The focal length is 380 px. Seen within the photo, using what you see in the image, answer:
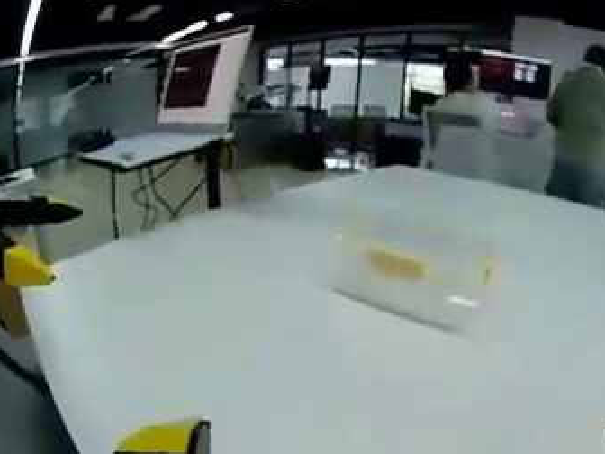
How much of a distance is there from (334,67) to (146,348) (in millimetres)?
5940

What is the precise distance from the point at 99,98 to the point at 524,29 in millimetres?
6777

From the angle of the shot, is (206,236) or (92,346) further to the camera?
(206,236)

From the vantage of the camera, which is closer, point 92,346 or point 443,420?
point 443,420

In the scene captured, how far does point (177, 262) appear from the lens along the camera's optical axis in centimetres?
56.2

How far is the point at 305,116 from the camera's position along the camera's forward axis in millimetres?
5540

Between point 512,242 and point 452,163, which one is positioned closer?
point 512,242

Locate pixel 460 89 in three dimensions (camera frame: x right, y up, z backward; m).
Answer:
(0.973, 0.923, -2.225)

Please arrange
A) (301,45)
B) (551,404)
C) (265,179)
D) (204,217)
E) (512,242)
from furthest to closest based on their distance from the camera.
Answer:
(301,45) → (265,179) → (204,217) → (512,242) → (551,404)

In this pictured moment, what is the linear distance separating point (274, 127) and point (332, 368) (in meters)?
5.464

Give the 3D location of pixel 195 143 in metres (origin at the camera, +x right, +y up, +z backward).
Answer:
(-0.229, 0.174, -0.767)

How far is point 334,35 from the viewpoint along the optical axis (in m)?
5.636

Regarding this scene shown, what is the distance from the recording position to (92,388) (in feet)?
0.979

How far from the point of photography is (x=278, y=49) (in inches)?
235.03

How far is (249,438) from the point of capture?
0.250m

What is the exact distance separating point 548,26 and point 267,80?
4541mm

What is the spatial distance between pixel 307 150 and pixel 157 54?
3.172 meters

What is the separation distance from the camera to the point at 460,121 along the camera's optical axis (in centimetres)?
218.7

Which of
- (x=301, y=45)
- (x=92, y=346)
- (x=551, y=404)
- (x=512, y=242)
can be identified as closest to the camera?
(x=551, y=404)

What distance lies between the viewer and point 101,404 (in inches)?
10.98

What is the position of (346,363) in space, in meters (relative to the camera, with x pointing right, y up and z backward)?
(0.037, -0.123, -0.330)

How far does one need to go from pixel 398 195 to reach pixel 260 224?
1.241 ft

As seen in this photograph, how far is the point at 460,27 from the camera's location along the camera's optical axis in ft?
16.436
